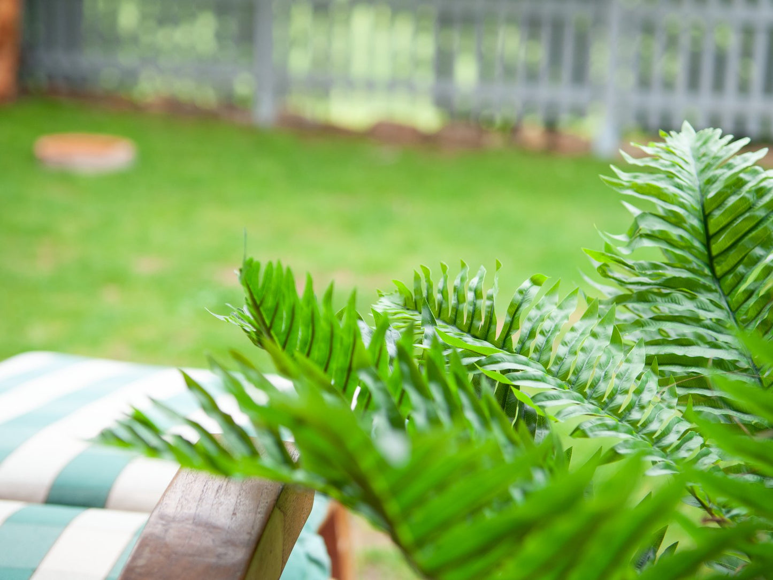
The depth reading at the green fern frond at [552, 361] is 109.5 cm.
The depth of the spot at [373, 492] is 82.1 cm.
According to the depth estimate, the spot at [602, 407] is 107.2 cm from the camera.
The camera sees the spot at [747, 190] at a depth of 113.6 cm.
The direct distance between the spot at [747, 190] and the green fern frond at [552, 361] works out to 25.6 cm.
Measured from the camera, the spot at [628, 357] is 107.4 cm away.
